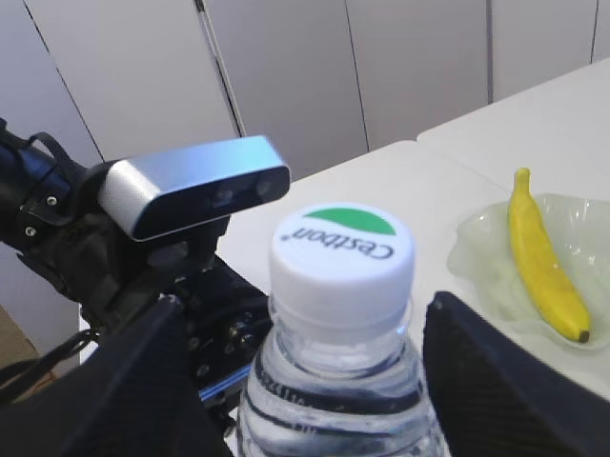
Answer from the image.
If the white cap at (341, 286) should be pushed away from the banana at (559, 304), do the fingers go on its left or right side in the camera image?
Right.
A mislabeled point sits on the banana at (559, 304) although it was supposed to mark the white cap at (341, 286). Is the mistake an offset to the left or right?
Right.
